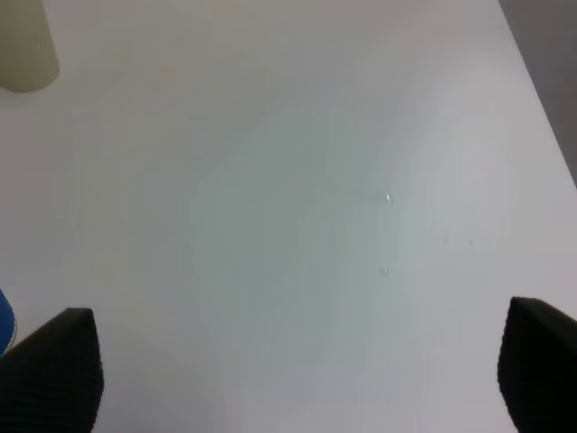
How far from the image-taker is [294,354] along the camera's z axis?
0.35m

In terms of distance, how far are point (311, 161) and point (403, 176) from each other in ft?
0.25

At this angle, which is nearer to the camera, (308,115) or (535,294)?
(535,294)

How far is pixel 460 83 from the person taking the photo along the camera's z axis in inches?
21.30

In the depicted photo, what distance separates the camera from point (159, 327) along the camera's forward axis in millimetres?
355

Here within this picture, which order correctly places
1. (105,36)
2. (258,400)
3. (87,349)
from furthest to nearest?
(105,36), (258,400), (87,349)

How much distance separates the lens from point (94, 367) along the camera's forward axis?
0.12 m

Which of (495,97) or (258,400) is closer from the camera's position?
(258,400)

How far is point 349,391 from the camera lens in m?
0.34

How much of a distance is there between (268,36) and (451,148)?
0.704ft

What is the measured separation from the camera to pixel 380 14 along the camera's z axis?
597mm

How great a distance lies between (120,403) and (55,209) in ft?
0.51

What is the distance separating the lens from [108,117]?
0.46 m

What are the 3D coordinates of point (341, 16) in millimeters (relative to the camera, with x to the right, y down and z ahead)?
(54, -213, 588)

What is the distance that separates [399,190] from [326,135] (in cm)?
8.1

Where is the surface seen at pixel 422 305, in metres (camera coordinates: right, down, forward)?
(0.092, 0.062, 0.385)

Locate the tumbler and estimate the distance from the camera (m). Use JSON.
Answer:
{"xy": [22, 46], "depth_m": 0.433}

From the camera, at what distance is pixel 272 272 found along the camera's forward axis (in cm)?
38.8
